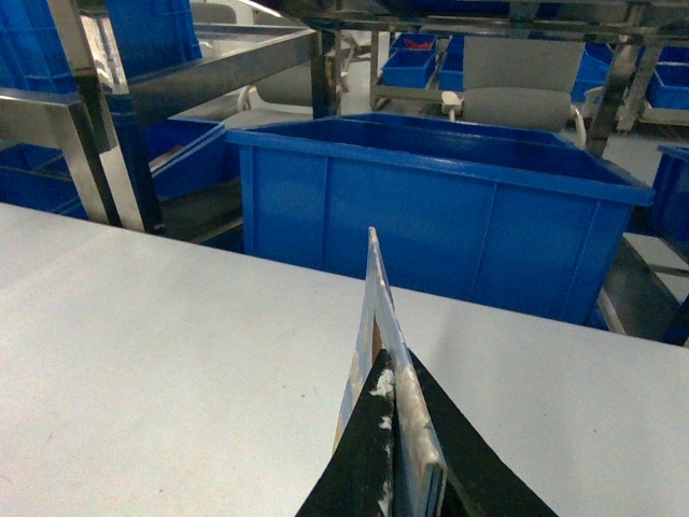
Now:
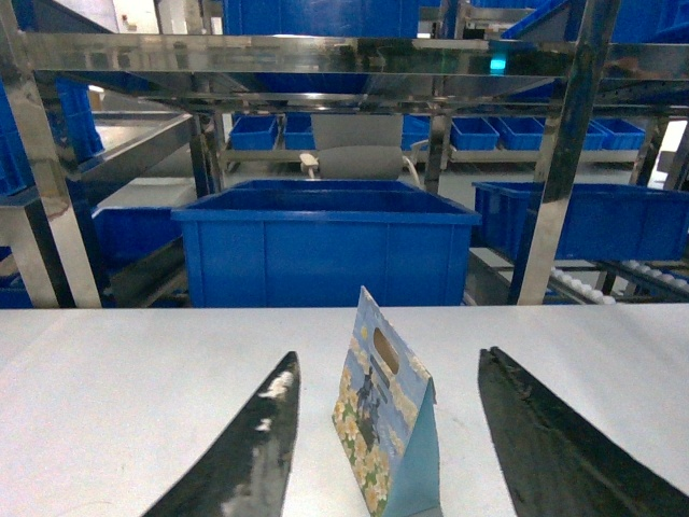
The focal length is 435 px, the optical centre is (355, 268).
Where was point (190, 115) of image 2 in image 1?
[311, 31]
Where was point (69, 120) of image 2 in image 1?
[159, 19]
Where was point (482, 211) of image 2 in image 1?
[664, 187]
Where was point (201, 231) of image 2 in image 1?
[257, 159]
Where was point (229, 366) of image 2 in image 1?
[230, 336]
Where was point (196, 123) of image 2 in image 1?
[318, 41]
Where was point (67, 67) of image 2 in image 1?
out of view
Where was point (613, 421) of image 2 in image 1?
out of view
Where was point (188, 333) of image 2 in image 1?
[209, 281]
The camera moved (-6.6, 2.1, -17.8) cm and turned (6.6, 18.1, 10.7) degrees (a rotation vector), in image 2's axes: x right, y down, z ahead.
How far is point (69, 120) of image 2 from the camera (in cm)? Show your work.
Match in image 1: (159, 19)
Lens distortion: small
Without the rotation = (159, 19) rotated by (-6.6, -18.1, -10.7) degrees = (-72, 92)
Disparity in x = -72 - 69 = -141 px
Pixels from centre = -72 - 355 = -427 px
Depth = (focal length * move right - pixels from centre * move ahead) / disparity = (435 * (-6.6) - (-427) * (-17.8)) / (-141) = (-2871 - 7600.6) / (-141) = -10471.6 / (-141) = 74.3 cm
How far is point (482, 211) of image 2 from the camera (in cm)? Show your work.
Match in image 1: (664, 187)
Lens distortion: small
Without the rotation = (664, 187) rotated by (-6.6, -18.1, -10.7) degrees = (475, 210)
Disparity in x = 475 - 482 = -7 px, too small to triangulate
Estimated depth ~ 125.5 cm
